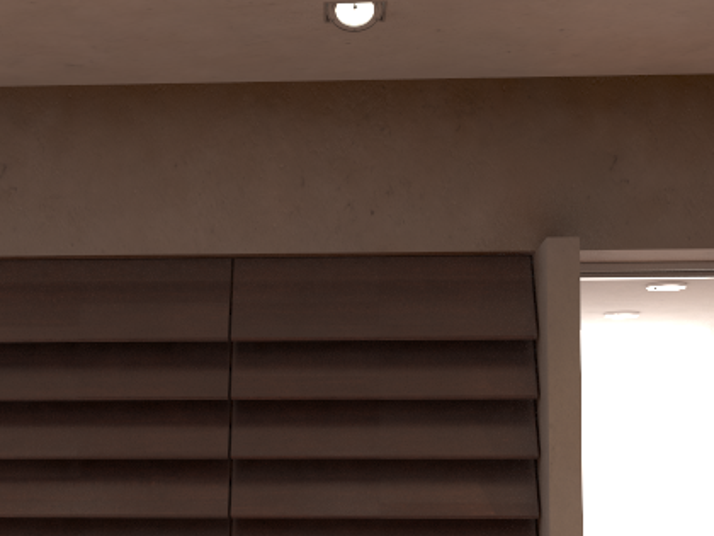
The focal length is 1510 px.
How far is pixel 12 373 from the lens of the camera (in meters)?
4.85

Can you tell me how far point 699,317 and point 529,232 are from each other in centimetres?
71

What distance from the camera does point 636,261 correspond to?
5209 mm

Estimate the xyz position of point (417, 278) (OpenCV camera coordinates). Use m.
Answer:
(0.19, 0.04, 4.99)

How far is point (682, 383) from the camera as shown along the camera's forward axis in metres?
5.19

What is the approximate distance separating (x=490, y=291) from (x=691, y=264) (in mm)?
750

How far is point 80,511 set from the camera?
474 cm

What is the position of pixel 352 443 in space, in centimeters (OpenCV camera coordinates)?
(-1, 56, 481)

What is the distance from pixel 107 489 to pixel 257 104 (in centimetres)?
135

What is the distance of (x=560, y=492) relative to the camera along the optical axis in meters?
4.60

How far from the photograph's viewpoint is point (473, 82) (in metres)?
5.05

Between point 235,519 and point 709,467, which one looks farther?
point 709,467

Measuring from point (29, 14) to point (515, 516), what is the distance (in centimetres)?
213

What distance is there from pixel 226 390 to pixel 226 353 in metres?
0.15

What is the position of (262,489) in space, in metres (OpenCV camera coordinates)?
(-0.30, 0.71, 4.81)

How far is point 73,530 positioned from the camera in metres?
4.81

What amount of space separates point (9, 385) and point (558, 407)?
1750 mm

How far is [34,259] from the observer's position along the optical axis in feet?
16.5

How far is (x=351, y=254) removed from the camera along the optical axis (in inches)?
197
